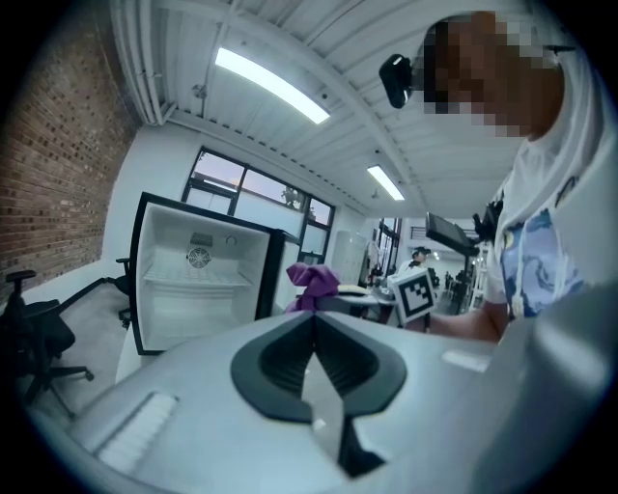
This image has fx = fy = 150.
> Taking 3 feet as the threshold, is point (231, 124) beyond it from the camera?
Yep
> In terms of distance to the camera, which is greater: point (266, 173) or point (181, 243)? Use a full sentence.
From the camera's viewpoint, the farther of point (266, 173) and point (181, 243) is point (266, 173).
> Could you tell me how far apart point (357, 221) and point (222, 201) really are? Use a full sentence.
Point (357, 221) and point (222, 201) sit about 11.1 feet from each other.
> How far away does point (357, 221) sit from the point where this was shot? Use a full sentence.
Relative to the camera, point (357, 221) sits at a depth of 13.2 feet.
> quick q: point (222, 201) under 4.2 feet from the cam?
Nope
